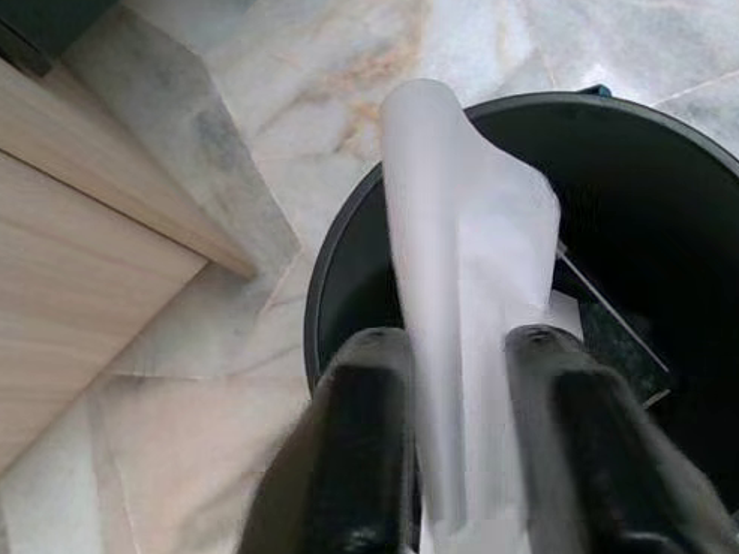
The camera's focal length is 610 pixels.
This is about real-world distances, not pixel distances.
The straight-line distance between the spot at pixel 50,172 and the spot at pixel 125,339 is 27.2 centimeters.
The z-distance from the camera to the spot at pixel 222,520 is 62.6 centimeters.
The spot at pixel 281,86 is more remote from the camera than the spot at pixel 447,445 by 63.8 centimeters.
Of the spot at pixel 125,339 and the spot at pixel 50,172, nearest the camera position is the spot at pixel 50,172.
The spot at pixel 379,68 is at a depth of 69.8 centimeters.
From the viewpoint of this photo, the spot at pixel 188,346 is 67.6 centimeters away.
